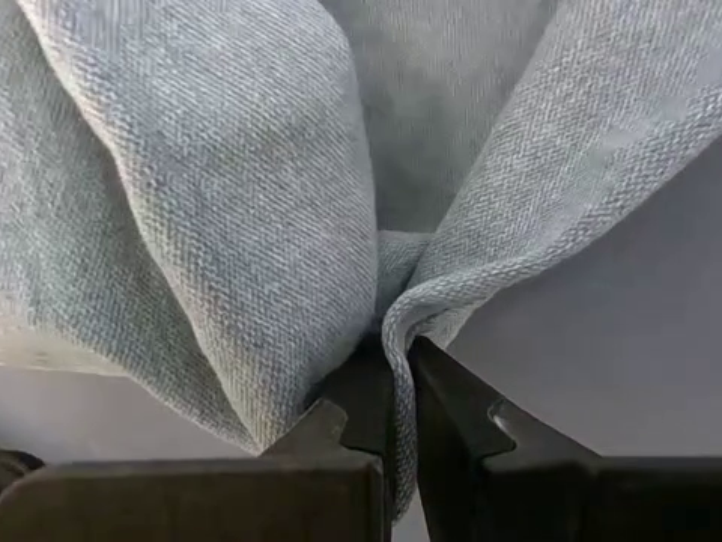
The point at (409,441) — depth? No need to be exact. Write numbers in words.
Nine centimetres.

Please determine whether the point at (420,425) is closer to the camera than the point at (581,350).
Yes.

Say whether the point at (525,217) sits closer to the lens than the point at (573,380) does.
Yes.

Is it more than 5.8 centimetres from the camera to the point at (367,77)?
Yes.

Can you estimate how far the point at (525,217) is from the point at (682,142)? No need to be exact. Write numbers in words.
Three centimetres.

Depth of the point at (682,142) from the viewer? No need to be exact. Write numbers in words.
Nine centimetres.

